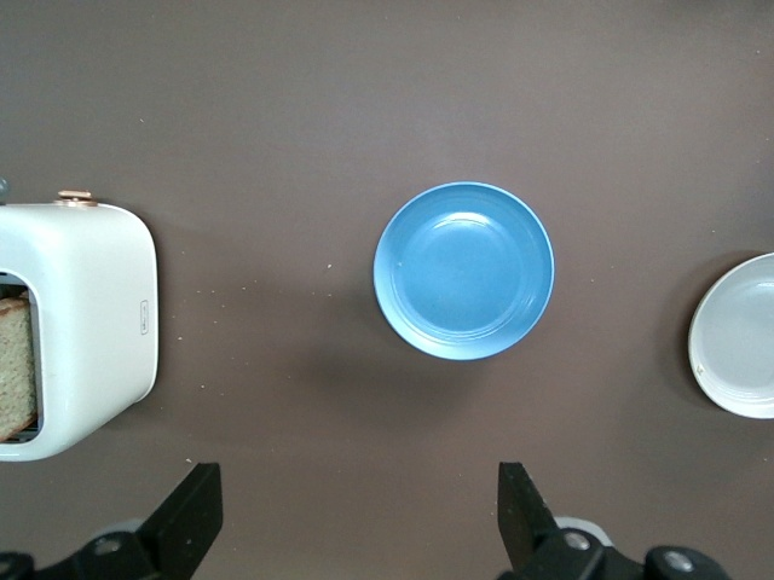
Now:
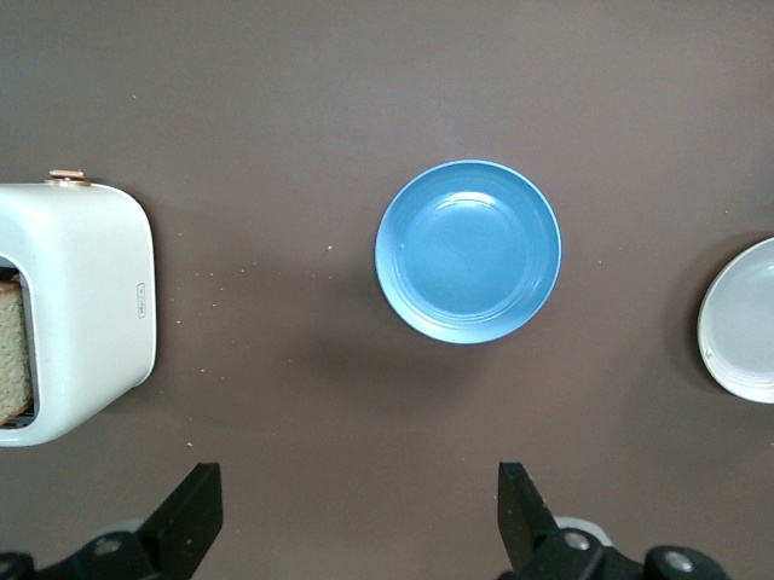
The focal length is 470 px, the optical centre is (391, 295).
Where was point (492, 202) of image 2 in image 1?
[487, 222]
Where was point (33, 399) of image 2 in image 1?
[37, 414]
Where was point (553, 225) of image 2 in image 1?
[546, 244]
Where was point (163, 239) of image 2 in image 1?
[167, 257]
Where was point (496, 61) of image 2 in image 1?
[490, 87]
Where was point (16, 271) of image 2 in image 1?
[25, 288]
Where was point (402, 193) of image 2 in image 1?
[399, 214]
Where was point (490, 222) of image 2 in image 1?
[485, 242]
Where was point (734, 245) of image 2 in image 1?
[722, 264]
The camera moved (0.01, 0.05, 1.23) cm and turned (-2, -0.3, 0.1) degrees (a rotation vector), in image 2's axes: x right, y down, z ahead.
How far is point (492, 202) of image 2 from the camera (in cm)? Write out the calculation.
In image 1: (487, 222)
Lens distortion: small
Corrected for the turn = (487, 222) rotated by (2, 0.3, -0.1) degrees = (490, 205)
Disparity in y = 205 - 202 = 3 px, too small to triangulate
Depth ≈ 50.7 cm
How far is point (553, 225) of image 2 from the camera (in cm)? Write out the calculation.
In image 1: (546, 244)
Lens distortion: small
Corrected for the turn = (546, 244) rotated by (2, 0.3, -0.1) degrees = (549, 227)
Disparity in x = 549 - 553 = -4 px, too small to triangulate
Depth ≈ 49.1 cm
